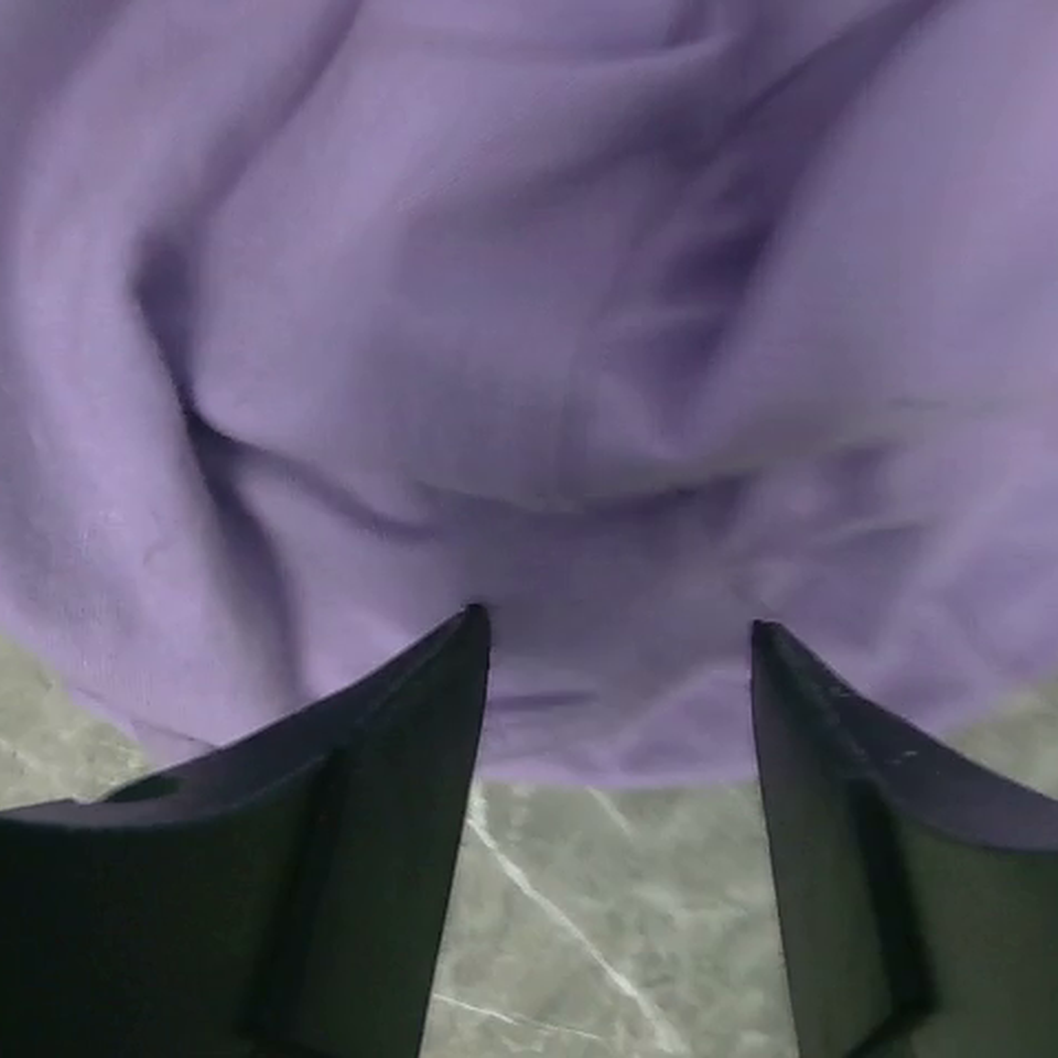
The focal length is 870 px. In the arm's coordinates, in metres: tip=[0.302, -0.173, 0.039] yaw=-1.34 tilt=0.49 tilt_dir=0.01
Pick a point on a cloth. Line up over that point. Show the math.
Cloth: pixel (902, 329)
Going straight down, the gripper lands at: (611, 590)
Offset right in the image ≈ 0.050 m
Offset up in the image ≈ 0.049 m
Image right, in the arm's axes = (cos(yaw), sin(yaw)) = (cos(-1.34), sin(-1.34)) = (0.229, -0.973)
Image up, in the arm's axes = (-sin(yaw), cos(yaw)) = (0.973, 0.229)
Move = offset right * image right + offset up * image up = 0.050 * (0.229, -0.973) + 0.049 * (0.973, 0.229) = (0.059, -0.037) m
New position = tip + move = (0.302, -0.173) + (0.059, -0.037) = (0.361, -0.210) m
Length of the move = sqrt(0.059^2 + (-0.037)^2) = 0.070 m
Lined up before moving (within 0.02 m)? 0.070 >= 0.02, so no
